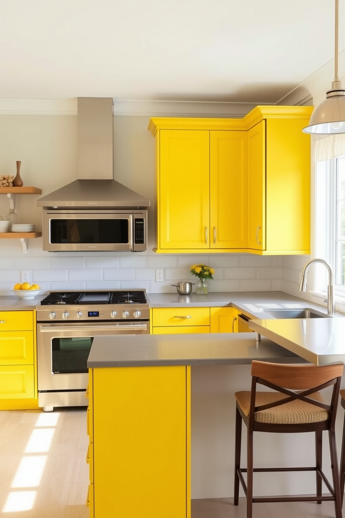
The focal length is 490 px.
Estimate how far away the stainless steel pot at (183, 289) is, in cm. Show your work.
Edge pixels: (171, 286), (192, 286)
Physical size ≈ 18.9 cm
Size in pixels = 192 - 171 = 21 px
Depth = focal length · physical size / size in pixels = 490 · 18.9 / 21 = 441.0 cm
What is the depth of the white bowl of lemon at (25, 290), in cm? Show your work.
Edge pixels: (12, 288), (39, 293)
Physical size ≈ 22.4 cm
Size in pixels = √((39 - 12)² + (293 - 288)²) = 27 px
Depth = focal length · physical size / size in pixels = 490 · 22.4 / 27 = 406.5 cm
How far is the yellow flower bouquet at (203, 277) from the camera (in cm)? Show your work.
Edge pixels: (202, 263), (202, 294)
Physical size ≈ 27.4 cm
Size in pixels = 294 - 263 = 31 px
Depth = focal length · physical size / size in pixels = 490 · 27.4 / 31 = 433.1 cm
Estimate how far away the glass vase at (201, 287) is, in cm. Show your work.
Edge pixels: (201, 279), (201, 294)
Physical size ≈ 13.7 cm
Size in pixels = 294 - 279 = 15 px
Depth = focal length · physical size / size in pixels = 490 · 13.7 / 15 = 447.5 cm
